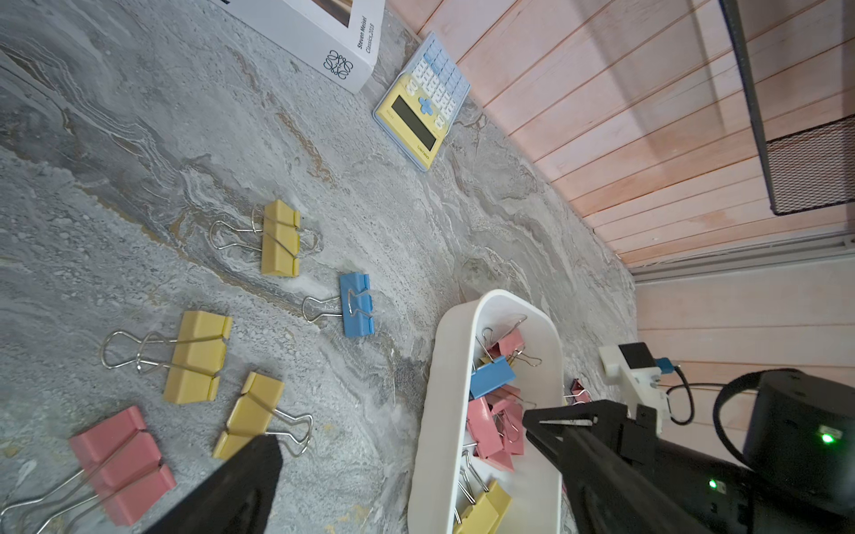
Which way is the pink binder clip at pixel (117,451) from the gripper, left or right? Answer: left
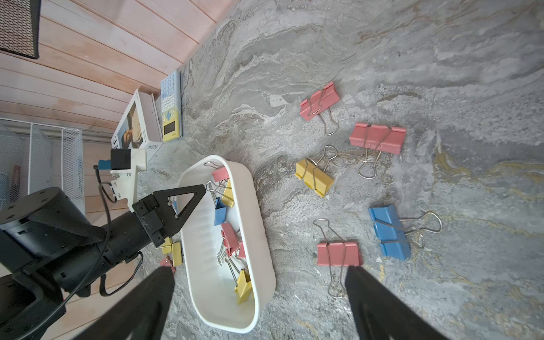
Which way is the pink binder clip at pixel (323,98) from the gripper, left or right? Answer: right
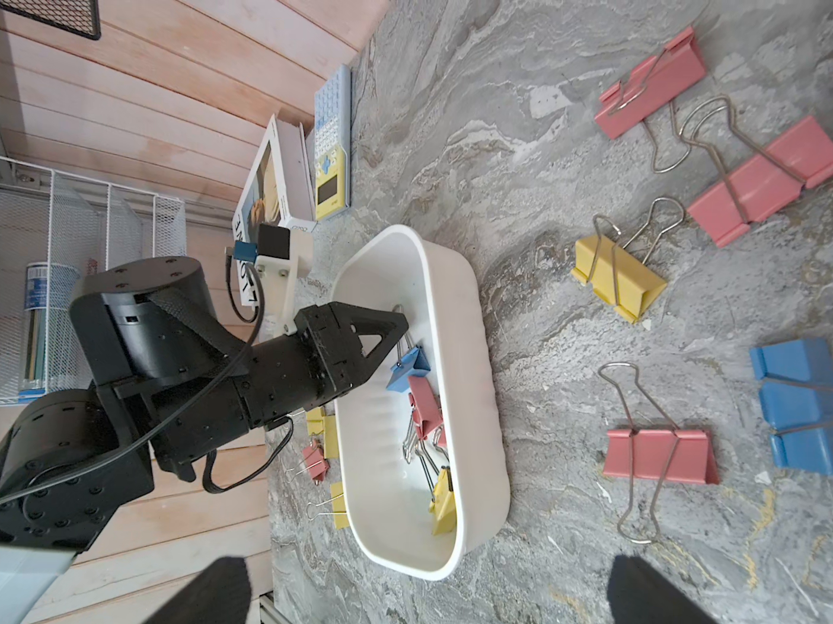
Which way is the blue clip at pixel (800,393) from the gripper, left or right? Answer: right
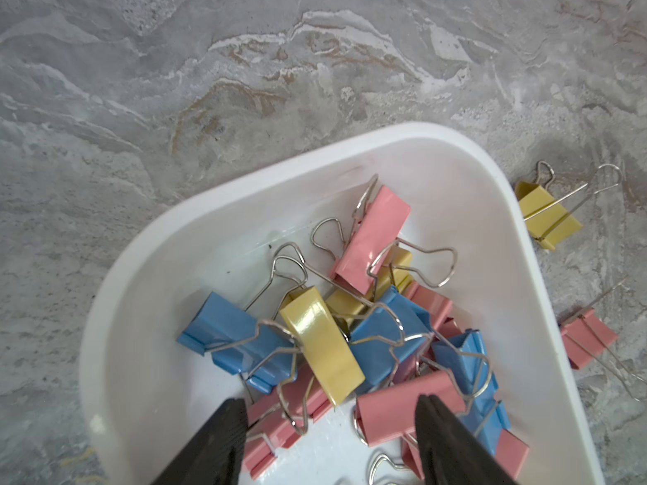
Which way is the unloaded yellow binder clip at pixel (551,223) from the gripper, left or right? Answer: right
